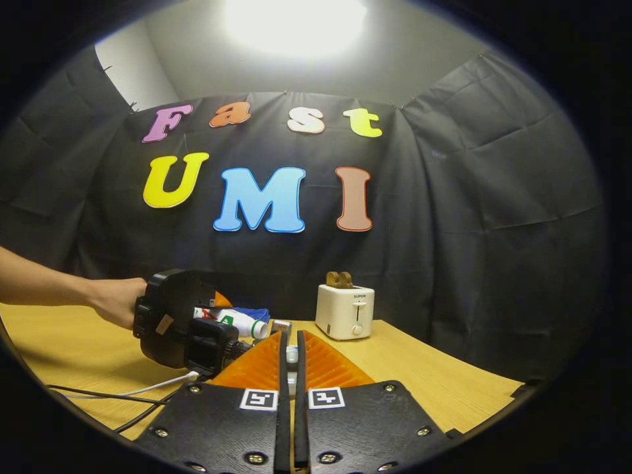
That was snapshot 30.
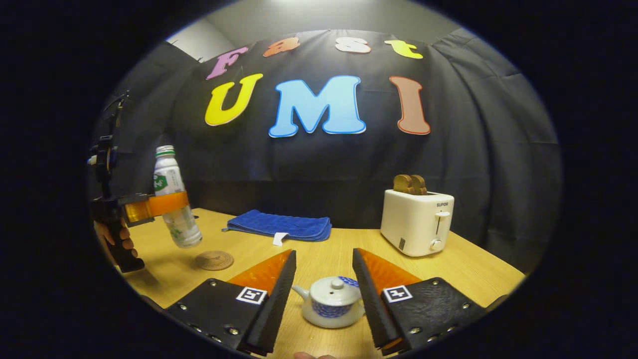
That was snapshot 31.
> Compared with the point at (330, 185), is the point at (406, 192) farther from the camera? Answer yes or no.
no
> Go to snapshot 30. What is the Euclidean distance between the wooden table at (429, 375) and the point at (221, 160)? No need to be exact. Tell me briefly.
About 1.11 m apart.
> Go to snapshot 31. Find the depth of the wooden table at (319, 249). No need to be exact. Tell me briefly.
Estimated at 0.38 m.
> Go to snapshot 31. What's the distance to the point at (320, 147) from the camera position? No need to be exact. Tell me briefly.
It's 0.54 m away.
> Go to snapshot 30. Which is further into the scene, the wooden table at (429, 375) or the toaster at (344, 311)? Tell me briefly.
Looks like the toaster.
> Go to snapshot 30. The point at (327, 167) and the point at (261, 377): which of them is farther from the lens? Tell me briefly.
The point at (327, 167).
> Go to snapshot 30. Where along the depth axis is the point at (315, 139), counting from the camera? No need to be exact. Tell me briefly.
0.92 m.
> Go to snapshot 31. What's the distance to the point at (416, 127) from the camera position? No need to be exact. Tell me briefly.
It's about 0.49 m away.
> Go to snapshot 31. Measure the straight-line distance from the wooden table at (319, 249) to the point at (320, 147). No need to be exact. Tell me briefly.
Approximately 0.38 m.
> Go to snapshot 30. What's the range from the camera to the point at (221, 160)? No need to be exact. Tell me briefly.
Estimated at 0.83 m.
